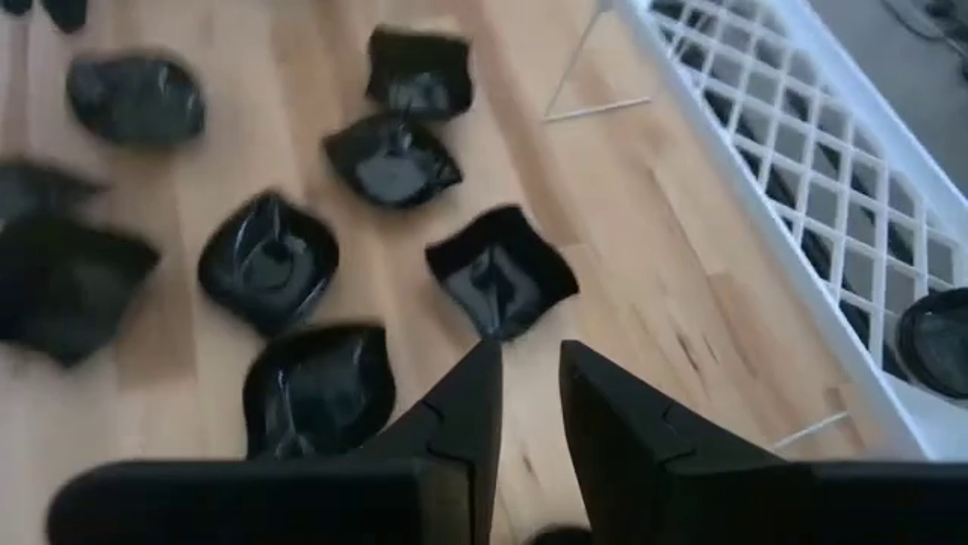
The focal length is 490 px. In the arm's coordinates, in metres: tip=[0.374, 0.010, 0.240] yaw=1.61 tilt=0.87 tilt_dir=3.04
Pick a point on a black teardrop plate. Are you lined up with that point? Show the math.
Black teardrop plate: pixel (395, 164)
Where the gripper would land if lowered vertically: (441, 476)
Offset right in the image ≈ -0.048 m
Offset up in the image ≈ 0.215 m
Image right, in the arm's axes = (cos(yaw), sin(yaw)) = (cos(1.61), sin(1.61)) = (-0.039, 0.999)
Image up, in the arm's axes = (-sin(yaw), cos(yaw)) = (-0.999, -0.039)
Move = offset right · image right + offset up · image up = -0.048 · (-0.039, 0.999) + 0.215 · (-0.999, -0.039) = (-0.213, -0.056) m
New position = tip + move = (0.374, 0.010) + (-0.213, -0.056) = (0.161, -0.046) m
Distance to move = √((-0.213)² + (-0.056)²) = 0.220 m
Lined up (within 0.02 m)? 0.220 ≥ 0.02, so no
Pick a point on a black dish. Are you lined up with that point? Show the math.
Black dish: pixel (269, 255)
Where the gripper would land if lowered vertically: (441, 476)
Offset right in the image ≈ -0.121 m
Offset up in the image ≈ 0.129 m
Image right, in the arm's axes = (cos(yaw), sin(yaw)) = (cos(1.61), sin(1.61)) = (-0.039, 0.999)
Image up, in the arm's axes = (-sin(yaw), cos(yaw)) = (-0.999, -0.039)
Move = offset right · image right + offset up · image up = -0.121 · (-0.039, 0.999) + 0.129 · (-0.999, -0.039) = (-0.124, -0.126) m
New position = tip + move = (0.374, 0.010) + (-0.124, -0.126) = (0.250, -0.116) m
Distance to move = √((-0.124)² + (-0.126)²) = 0.177 m
Lined up (within 0.02 m)? 0.177 ≥ 0.02, so no
